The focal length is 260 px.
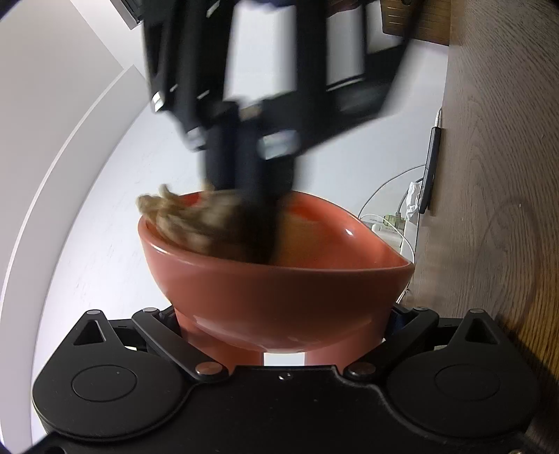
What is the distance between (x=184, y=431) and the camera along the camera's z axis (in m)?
0.04

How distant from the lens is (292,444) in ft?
0.13

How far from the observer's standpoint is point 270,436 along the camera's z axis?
0.04 metres

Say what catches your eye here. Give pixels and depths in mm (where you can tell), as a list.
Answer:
- white desk [115,244]
- paper [189,224]
- orange bowl [280,279]: 70 mm
